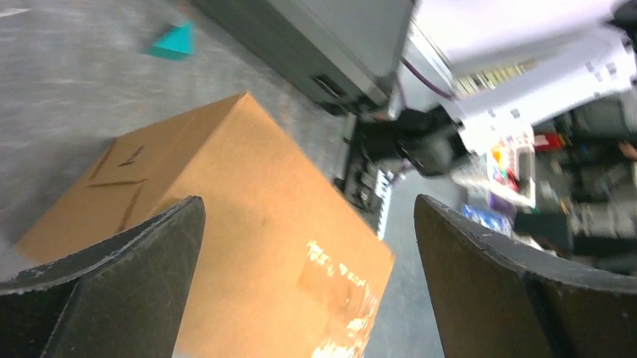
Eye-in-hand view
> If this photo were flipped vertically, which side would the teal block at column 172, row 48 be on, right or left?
Left
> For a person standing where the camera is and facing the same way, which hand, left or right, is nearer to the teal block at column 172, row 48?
Left
